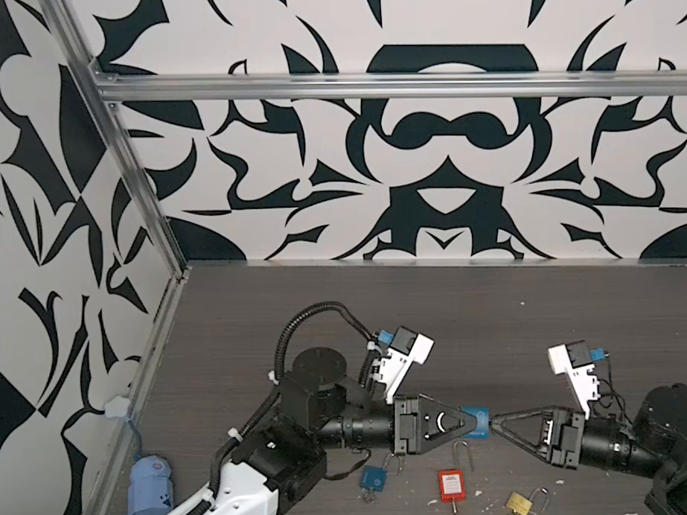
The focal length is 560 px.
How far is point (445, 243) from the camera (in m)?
1.256
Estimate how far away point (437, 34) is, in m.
0.911
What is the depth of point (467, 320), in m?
1.271
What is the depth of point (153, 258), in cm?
120.9
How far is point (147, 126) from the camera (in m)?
1.024
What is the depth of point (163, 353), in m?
1.139
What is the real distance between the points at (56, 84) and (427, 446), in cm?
81.8
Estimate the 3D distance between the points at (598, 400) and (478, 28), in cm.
61.7
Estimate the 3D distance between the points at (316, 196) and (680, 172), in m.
0.732
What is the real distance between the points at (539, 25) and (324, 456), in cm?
74.3
